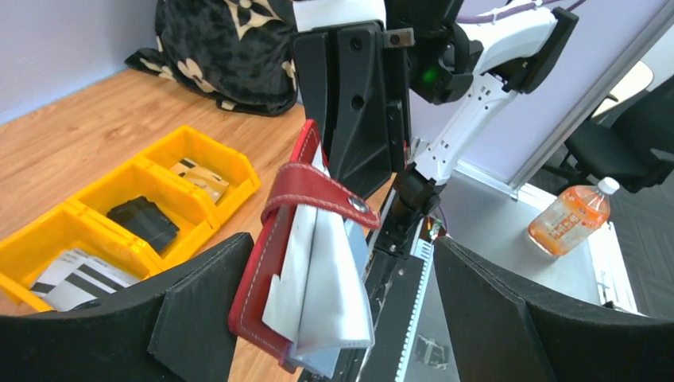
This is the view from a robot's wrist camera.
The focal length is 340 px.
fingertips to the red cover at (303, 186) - 4 centimeters
